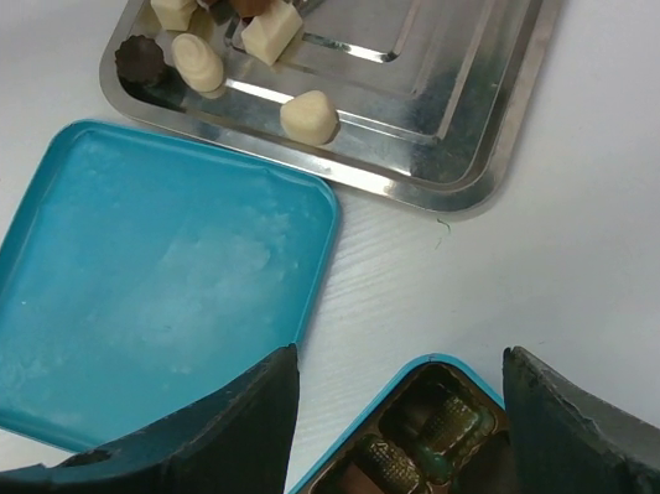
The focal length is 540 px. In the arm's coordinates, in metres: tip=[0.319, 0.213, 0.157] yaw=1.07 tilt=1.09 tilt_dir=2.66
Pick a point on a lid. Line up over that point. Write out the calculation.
Lid: pixel (157, 275)
Where the gripper would land: (408, 374)
Error right in the picture ≈ -0.147 m
Error up in the picture ≈ 0.061 m
Picture right, in the arm's axes = (cos(yaw), sin(yaw)) = (cos(1.07), sin(1.07)) = (0.480, 0.877)
Picture up, in the arm's axes = (-sin(yaw), cos(yaw)) = (-0.877, 0.480)
Move = error right × picture right + error up × picture up = -0.147 × (0.480, 0.877) + 0.061 × (-0.877, 0.480) = (-0.124, -0.100) m
Target = tip + move = (0.319, 0.213) + (-0.124, -0.100) = (0.195, 0.113) m
Distance to move = √((-0.124)² + (-0.100)²) = 0.159 m
Already lined up (within 0.02 m)? 0.159 ≥ 0.02, so no
